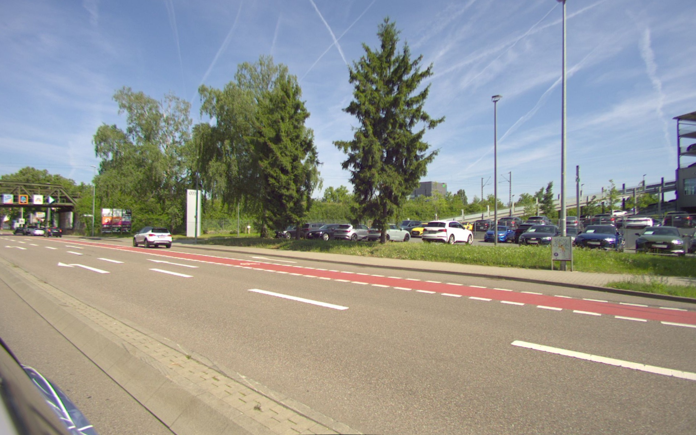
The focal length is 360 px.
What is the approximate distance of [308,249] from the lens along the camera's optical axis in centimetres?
2304

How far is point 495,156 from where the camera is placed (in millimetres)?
20254

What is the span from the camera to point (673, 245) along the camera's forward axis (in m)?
15.8

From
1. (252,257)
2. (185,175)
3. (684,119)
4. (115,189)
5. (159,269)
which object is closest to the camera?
(159,269)

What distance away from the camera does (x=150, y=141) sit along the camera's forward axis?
45.0 meters

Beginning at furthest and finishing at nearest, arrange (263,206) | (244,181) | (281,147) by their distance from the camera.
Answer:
(263,206)
(244,181)
(281,147)

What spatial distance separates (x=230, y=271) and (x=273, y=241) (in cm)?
1548

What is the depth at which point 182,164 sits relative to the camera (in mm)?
43996

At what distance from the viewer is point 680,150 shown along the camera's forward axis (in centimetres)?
6774

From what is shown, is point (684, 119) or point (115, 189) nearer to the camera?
point (115, 189)

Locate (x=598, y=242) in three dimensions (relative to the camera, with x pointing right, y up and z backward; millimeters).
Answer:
(12433, -1246, -17554)

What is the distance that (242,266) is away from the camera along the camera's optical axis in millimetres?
15014

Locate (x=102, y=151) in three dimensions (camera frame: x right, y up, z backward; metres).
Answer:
(-27.87, 7.30, -41.91)

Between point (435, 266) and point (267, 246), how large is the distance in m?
14.3

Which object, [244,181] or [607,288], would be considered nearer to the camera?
[607,288]

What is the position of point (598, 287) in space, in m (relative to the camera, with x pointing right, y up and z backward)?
(7.24, -1.97, -10.25)

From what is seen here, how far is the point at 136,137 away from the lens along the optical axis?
159 ft

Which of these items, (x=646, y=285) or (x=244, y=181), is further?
(x=244, y=181)

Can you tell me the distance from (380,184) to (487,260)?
7097 mm

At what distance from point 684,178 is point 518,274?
79315mm

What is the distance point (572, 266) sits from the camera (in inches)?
524

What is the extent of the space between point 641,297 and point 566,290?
158 cm

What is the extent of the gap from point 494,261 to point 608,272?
401 centimetres
